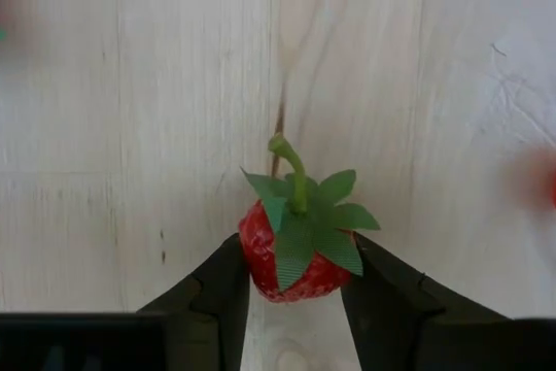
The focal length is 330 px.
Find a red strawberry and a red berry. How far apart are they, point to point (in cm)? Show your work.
Red strawberry: at (303, 258), depth ≈ 7.2 cm
Red berry: at (325, 276), depth ≈ 7.7 cm
Difference across the image ≈ 0.8 cm
Depth difference = 7.7 - 7.2 = 0.5 cm
Distance = √(difference across the image² + depth difference²) = √(0.8² + 0.5²) = 0.9 cm
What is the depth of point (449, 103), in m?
0.10
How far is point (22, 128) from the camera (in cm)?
10.2
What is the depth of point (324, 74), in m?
0.10
